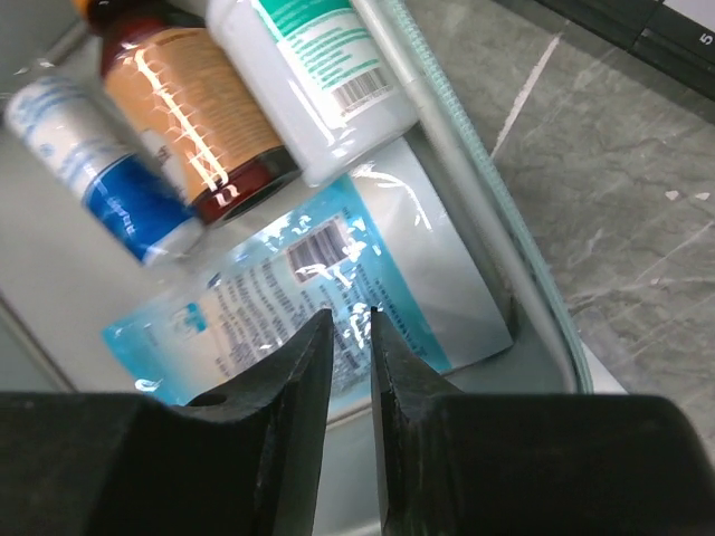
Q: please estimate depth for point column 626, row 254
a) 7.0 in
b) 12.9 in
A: a
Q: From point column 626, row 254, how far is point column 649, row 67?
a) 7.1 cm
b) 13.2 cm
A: a
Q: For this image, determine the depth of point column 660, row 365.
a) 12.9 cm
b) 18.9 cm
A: b
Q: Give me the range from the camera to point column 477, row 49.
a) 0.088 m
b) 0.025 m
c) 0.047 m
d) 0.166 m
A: d
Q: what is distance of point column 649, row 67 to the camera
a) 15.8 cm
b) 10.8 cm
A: a
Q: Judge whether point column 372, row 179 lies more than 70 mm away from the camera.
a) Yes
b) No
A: a
